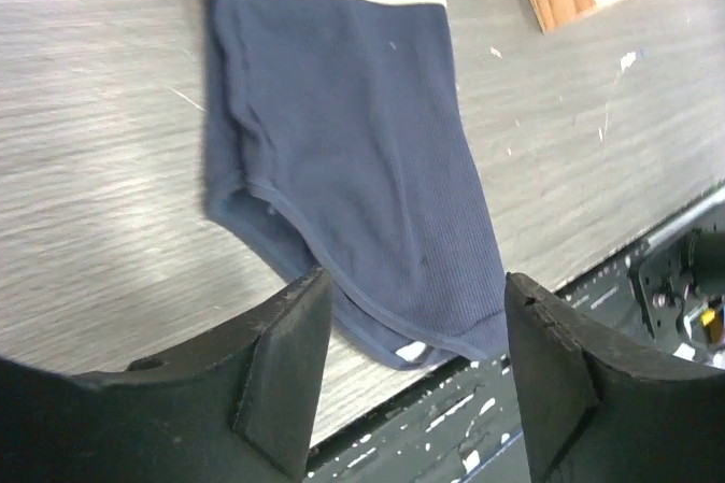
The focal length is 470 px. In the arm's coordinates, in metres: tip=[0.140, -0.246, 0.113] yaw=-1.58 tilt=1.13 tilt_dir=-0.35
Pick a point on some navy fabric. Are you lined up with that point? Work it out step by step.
Navy fabric: at (343, 186)
Going straight down, the gripper lands at: (300, 287)
Error right in the picture ≈ 0.017 m
Error up in the picture ≈ 0.052 m
Picture right, in the arm's axes = (cos(yaw), sin(yaw)) = (cos(-1.58), sin(-1.58)) = (-0.009, -1.000)
Picture up, in the arm's axes = (-sin(yaw), cos(yaw)) = (1.000, -0.009)
Move = error right * picture right + error up * picture up = 0.017 * (-0.009, -1.000) + 0.052 * (1.000, -0.009) = (0.052, -0.017) m
Target = tip + move = (0.140, -0.246) + (0.052, -0.017) = (0.192, -0.263) m
Distance to move = sqrt(0.052^2 + (-0.017)^2) = 0.055 m
Lined up (within 0.02 m)? 0.055 >= 0.02, so no
